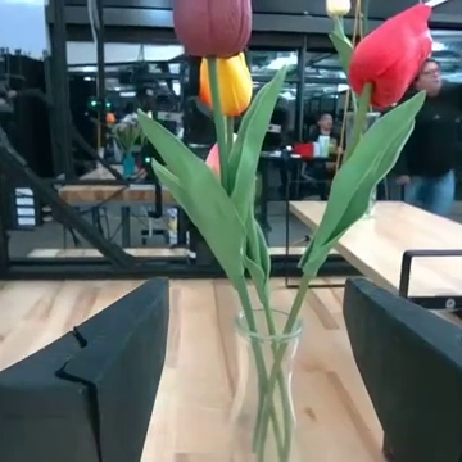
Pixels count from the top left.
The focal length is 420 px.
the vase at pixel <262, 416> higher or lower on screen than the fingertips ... lower
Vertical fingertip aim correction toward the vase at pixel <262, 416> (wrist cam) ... down
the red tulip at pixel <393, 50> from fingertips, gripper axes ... right by 67 mm / up by 65 mm / forward by 116 mm
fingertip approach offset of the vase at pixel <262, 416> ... 122 mm
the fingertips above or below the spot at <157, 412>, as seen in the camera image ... above
